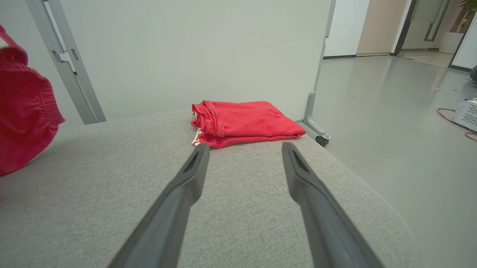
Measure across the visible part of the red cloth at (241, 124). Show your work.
Actual size ≈ 21.9 cm
Edges: (191, 124), (298, 125)
Size in pixels = √((298 - 191)² + (125 - 124)²) = 107 px
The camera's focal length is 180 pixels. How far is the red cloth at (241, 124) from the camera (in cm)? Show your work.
Depth = focal length × actual size / size in pixels = 180 × 21.9 / 107 = 36.8 cm
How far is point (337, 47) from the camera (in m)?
3.27
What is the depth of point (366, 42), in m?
3.38
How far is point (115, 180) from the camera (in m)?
0.25
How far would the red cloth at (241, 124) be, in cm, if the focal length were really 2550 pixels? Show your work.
Depth = focal length × actual size / size in pixels = 2550 × 21.9 / 107 = 521.9 cm
